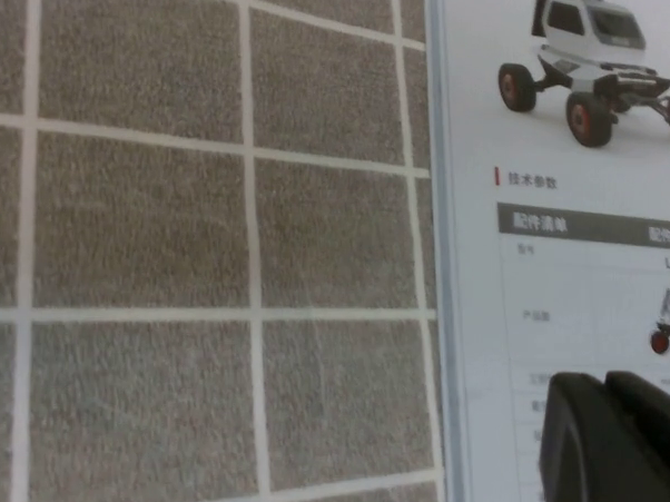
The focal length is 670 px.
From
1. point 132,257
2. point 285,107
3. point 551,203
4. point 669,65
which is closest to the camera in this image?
point 132,257

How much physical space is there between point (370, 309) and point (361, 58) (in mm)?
80

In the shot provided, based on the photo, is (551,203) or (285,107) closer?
(285,107)

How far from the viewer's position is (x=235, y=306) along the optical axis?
17.2cm

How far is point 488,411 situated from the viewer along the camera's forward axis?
200 millimetres

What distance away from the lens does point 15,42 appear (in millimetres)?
162

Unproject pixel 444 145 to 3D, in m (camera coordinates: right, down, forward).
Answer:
(0.036, -0.034, 0.219)

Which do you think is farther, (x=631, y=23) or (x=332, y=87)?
(x=631, y=23)

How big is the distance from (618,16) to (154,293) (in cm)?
21.3

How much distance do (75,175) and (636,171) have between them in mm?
195

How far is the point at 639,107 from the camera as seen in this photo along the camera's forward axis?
0.852ft

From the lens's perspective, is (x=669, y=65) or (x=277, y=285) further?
(x=669, y=65)

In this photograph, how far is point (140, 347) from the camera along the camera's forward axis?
158mm

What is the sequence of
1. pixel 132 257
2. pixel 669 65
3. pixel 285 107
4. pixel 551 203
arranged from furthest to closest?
pixel 669 65
pixel 551 203
pixel 285 107
pixel 132 257

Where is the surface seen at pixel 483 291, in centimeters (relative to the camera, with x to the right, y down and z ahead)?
(4.7, 1.3, 21.1)

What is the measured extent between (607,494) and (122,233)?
0.123 metres

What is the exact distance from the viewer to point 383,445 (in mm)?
182

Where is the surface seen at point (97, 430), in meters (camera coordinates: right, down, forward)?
(-0.052, 0.039, 0.149)

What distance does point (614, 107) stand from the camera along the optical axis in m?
0.254

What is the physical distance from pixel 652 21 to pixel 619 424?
23.5 centimetres

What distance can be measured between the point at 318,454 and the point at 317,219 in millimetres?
63

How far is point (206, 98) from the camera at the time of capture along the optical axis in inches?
7.17

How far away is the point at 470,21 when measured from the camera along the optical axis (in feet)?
0.776
